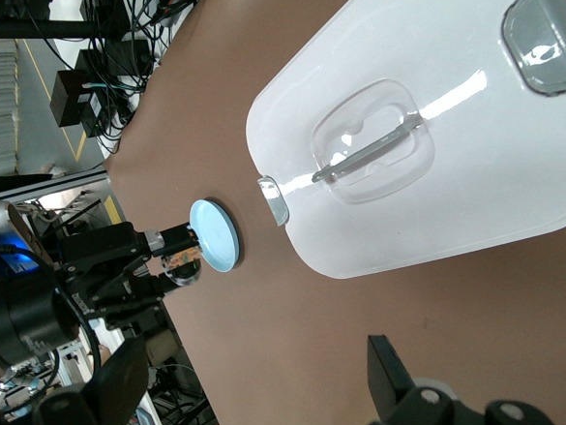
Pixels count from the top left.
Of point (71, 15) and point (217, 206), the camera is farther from point (71, 15).
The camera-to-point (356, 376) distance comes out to 70.5cm.
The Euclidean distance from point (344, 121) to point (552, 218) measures 18.9cm.
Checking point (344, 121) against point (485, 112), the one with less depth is point (485, 112).
